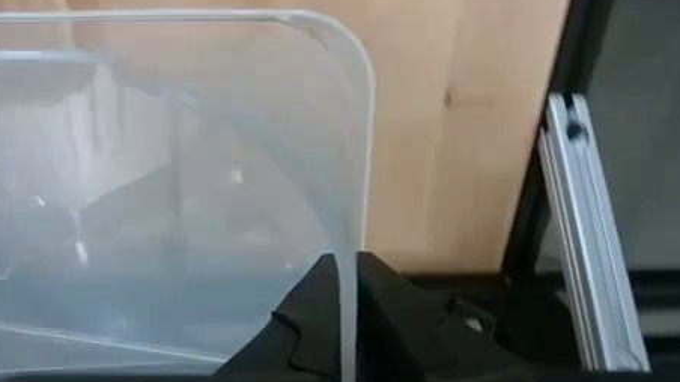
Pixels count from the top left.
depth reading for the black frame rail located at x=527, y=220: 28.3 cm
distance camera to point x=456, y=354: 6.3 cm
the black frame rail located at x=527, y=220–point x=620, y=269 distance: 6.1 cm
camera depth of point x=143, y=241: 21.8 cm
